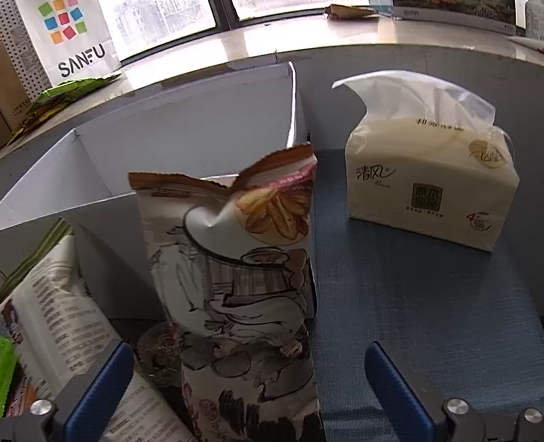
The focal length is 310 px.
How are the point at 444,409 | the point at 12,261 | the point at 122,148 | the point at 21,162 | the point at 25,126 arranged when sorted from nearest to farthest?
the point at 444,409 → the point at 12,261 → the point at 122,148 → the point at 21,162 → the point at 25,126

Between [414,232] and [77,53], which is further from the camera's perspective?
[77,53]

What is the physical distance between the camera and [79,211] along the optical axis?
0.480 ft

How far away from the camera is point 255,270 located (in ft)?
0.351

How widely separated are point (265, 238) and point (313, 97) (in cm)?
26.8

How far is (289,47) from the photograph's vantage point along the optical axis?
31.3 cm

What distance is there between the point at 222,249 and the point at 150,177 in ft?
0.147

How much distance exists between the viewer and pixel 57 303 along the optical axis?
11.5 cm

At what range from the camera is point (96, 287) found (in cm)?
19.9

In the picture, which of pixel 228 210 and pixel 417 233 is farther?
pixel 417 233

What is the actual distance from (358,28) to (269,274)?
1.411ft

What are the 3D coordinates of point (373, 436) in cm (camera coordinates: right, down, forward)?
(6.1, 11.9, 13.4)

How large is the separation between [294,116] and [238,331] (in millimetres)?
117

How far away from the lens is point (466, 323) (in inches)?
6.73

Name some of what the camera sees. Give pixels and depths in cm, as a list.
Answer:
- brown illustrated bag [246,313]: 10.7 cm
- white box [172,154]: 34.9 cm
- long white packet [71,337]: 11.0 cm
- tissue pack [429,184]: 20.2 cm

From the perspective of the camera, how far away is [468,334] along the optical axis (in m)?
0.165

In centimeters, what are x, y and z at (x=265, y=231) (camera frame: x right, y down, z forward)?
(-0.2, 0.4, 10.8)

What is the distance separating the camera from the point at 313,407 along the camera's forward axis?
0.123 m
